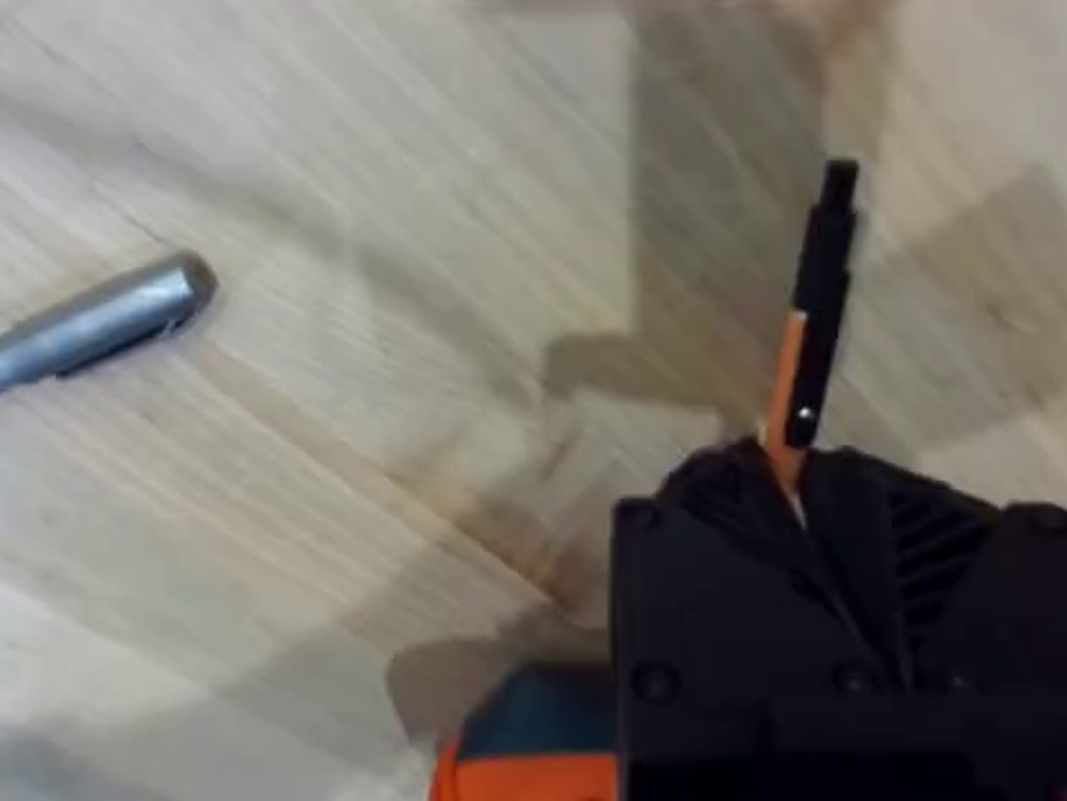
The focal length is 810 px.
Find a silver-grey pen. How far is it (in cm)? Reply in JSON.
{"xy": [141, 303], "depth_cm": 17.2}
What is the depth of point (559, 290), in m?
0.19
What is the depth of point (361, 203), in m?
0.18
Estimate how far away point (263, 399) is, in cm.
19.6
